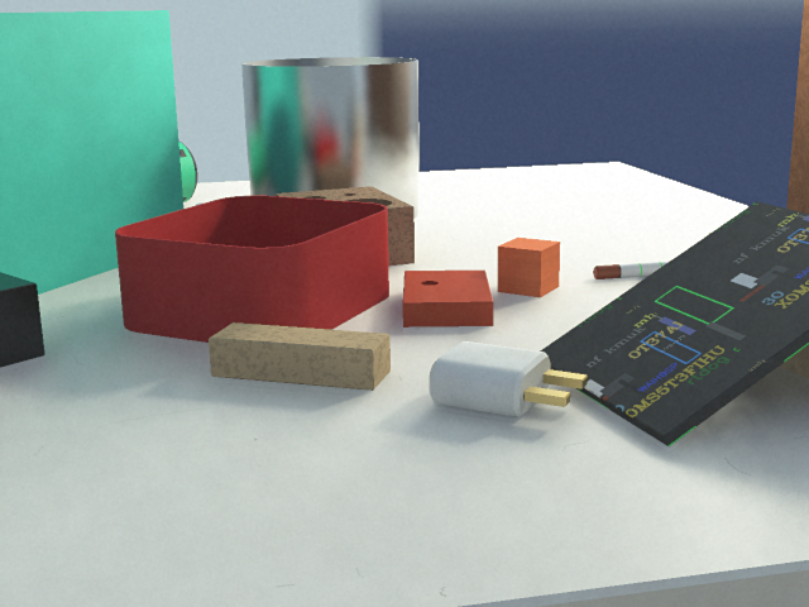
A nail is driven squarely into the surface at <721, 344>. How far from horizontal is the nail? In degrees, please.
~63°.
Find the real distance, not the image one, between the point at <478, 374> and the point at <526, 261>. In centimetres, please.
~18 centimetres.
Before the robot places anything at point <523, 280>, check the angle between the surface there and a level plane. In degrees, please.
~90°.
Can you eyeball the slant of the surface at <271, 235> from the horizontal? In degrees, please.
~90°.
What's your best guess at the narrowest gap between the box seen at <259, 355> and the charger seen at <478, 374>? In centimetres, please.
~3 centimetres.
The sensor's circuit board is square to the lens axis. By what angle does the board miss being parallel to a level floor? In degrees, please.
~74°.
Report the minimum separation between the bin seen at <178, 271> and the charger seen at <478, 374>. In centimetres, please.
~9 centimetres.
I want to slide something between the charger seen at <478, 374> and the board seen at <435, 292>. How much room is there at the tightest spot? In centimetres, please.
~8 centimetres.
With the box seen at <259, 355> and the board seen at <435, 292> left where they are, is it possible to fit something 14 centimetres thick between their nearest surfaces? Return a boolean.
False
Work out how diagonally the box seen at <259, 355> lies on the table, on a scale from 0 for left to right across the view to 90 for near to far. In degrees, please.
~16°.
